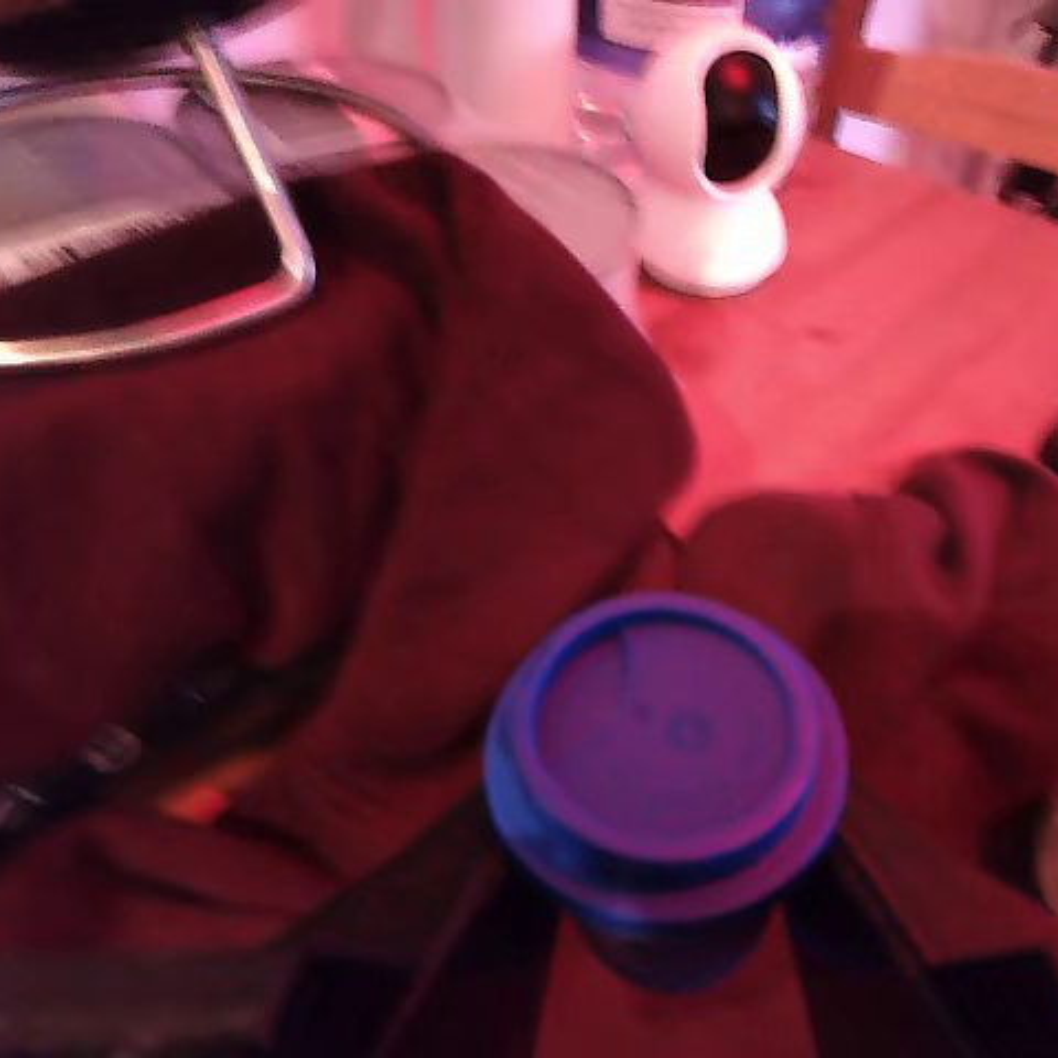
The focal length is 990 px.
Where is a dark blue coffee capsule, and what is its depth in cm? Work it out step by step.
Location: (666, 754)
Endpoints: (540, 645), (785, 889)
Size in pixels = √((785 − 540)² + (889 − 645)²) = 346 px
True size ≈ 3.2 cm
Distance = focal length × true size ÷ size in pixels = 990 × 3.2 ÷ 346 = 9.2 cm
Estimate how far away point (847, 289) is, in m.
0.53
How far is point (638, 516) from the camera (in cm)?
30.4
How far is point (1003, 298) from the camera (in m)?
0.53
